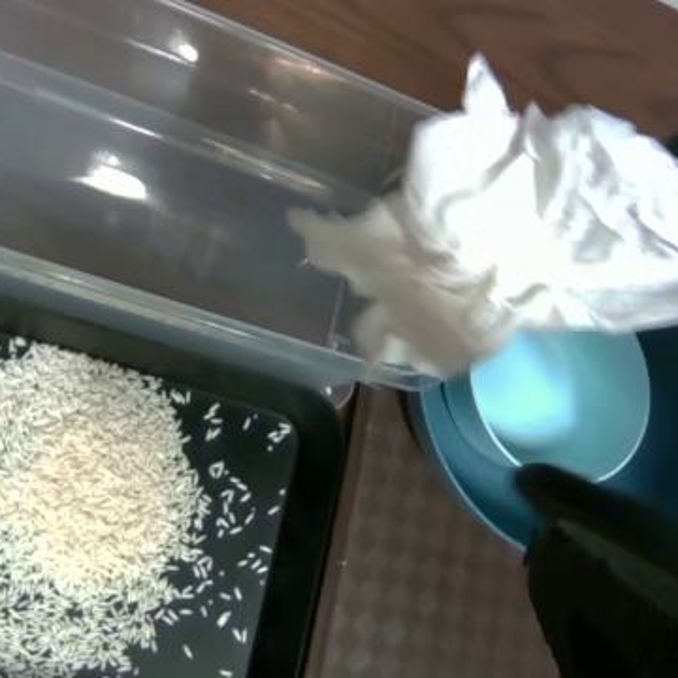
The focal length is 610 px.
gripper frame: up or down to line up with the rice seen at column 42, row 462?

Shift down.

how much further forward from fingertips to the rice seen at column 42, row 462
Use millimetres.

171mm ahead.

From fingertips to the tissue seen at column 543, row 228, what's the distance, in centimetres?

Distance is 13cm.

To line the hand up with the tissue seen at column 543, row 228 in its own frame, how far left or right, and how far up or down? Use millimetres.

Go 83mm to the right and 25mm up.

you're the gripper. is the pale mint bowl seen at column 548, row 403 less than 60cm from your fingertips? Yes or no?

yes

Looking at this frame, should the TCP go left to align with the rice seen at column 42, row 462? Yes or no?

yes

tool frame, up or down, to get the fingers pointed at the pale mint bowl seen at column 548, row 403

You'd move down.

